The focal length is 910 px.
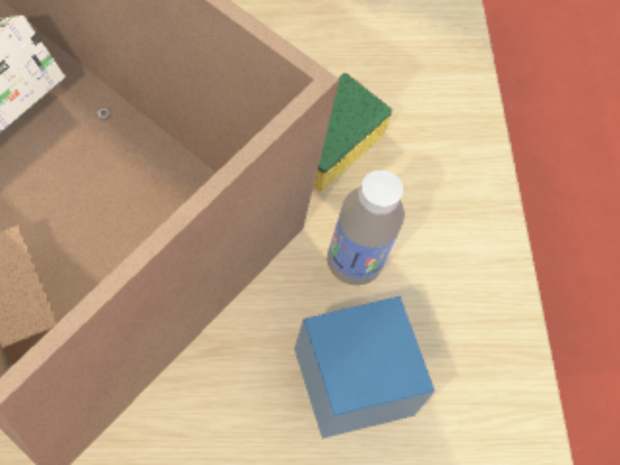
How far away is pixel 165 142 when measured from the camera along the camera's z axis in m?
0.823

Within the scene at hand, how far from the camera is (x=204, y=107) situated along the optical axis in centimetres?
74.0

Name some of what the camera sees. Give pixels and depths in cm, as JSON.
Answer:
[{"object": "box", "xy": [363, 367], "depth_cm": 67.8}, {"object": "bottle", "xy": [367, 229], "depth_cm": 70.1}]

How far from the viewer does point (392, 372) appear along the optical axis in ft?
2.226

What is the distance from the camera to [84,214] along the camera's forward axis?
0.782 meters
